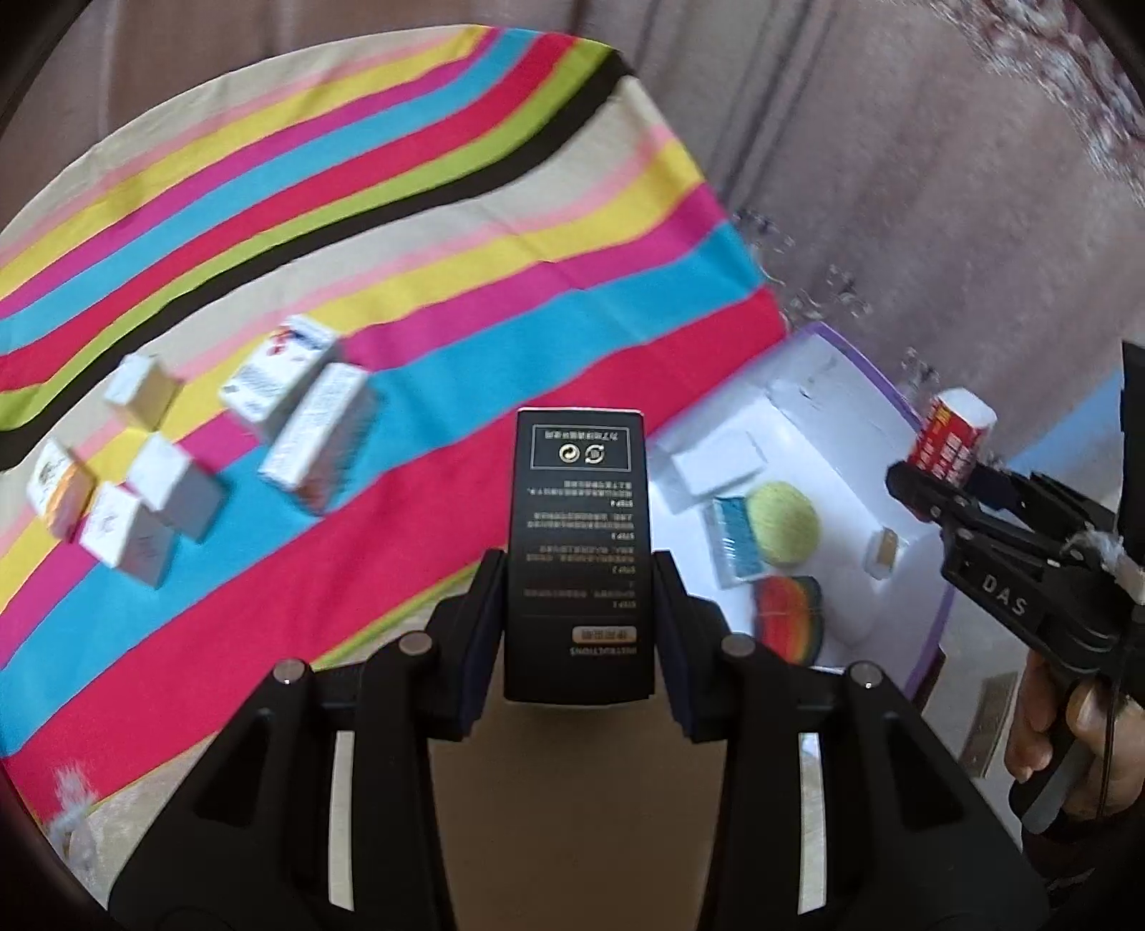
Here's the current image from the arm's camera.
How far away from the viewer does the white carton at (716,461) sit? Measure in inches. Looks like 13 inches.
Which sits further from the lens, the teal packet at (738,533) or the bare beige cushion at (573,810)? Farther: the teal packet
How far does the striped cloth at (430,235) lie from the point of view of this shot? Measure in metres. 0.32 metres or so.
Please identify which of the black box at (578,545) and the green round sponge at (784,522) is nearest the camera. It looks like the black box is nearer.
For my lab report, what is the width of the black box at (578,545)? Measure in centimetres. Around 4 centimetres across.
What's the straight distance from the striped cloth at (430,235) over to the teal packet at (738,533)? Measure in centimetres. It's about 35 centimetres.
